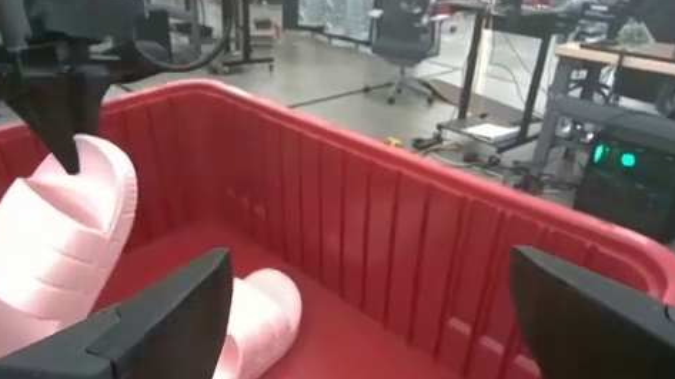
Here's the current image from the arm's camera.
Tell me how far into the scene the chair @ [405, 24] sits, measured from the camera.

approximately 3915mm

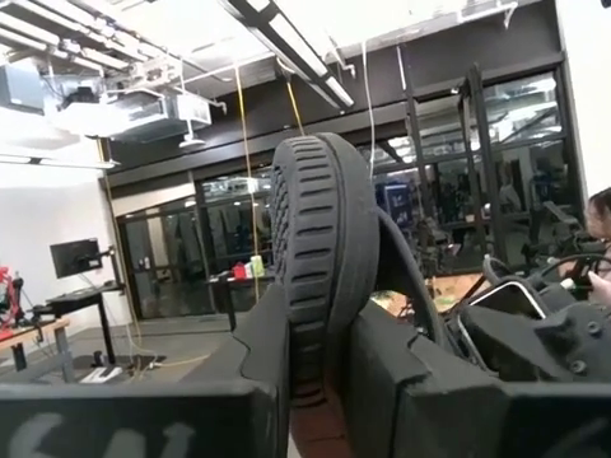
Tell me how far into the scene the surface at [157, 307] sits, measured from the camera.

approximately 5575mm

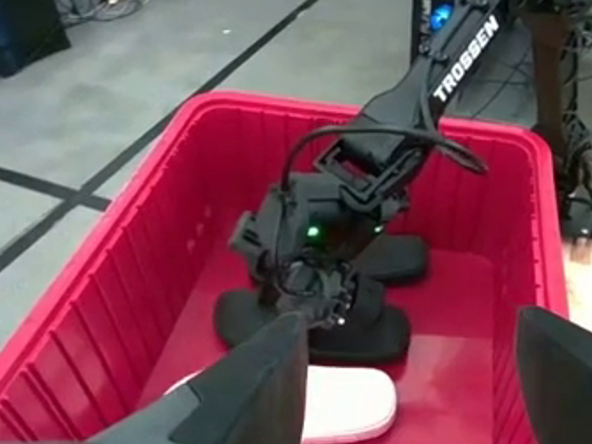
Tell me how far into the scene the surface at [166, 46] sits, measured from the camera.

approximately 3360mm

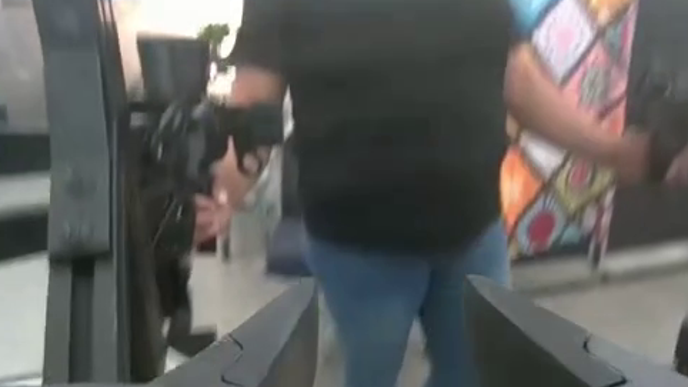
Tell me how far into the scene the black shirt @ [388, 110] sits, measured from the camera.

approximately 664mm

